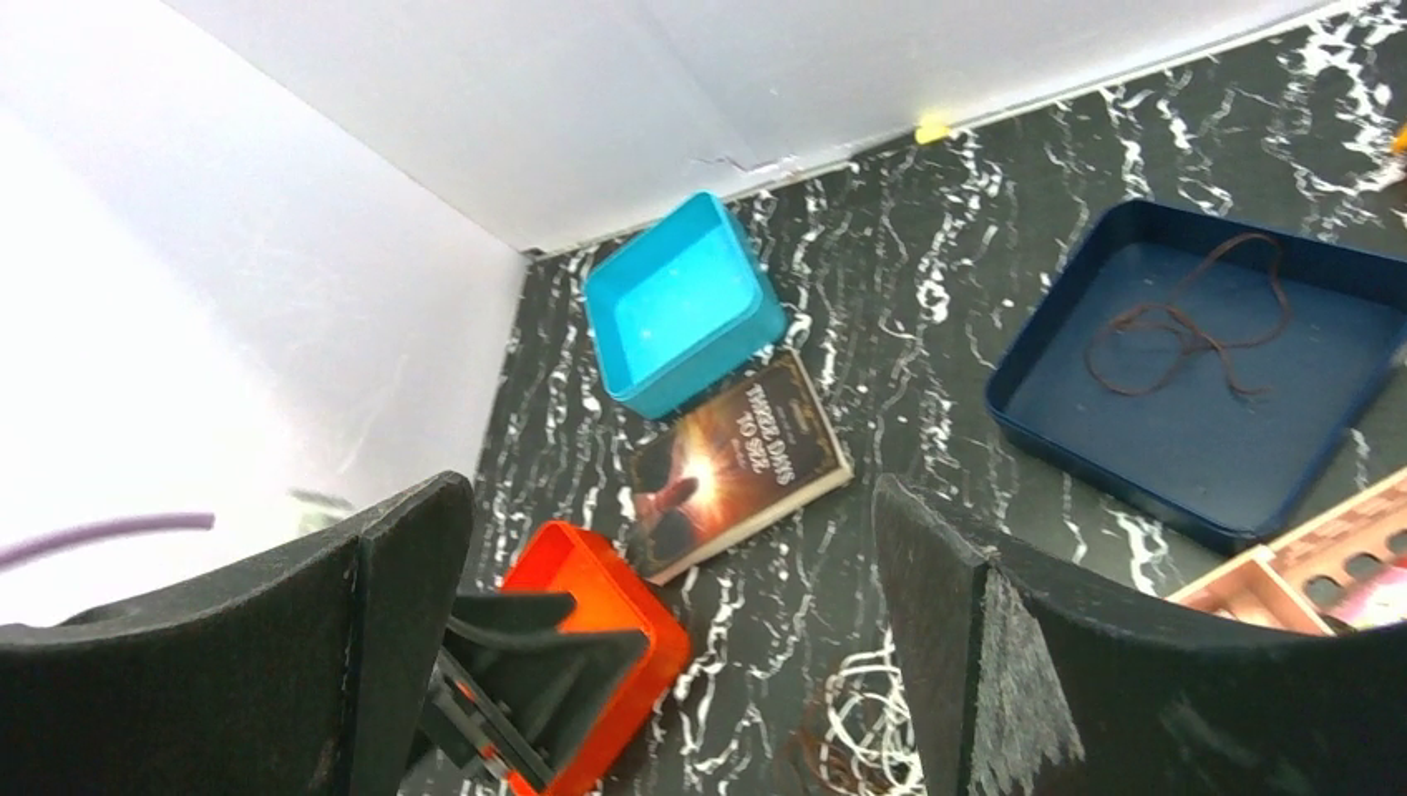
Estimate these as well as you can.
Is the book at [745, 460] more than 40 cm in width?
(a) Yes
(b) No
(b)
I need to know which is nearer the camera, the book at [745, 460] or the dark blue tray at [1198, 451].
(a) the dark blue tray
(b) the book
(a)
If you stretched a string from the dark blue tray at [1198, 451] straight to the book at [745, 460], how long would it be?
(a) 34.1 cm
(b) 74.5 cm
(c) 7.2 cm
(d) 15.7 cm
(a)
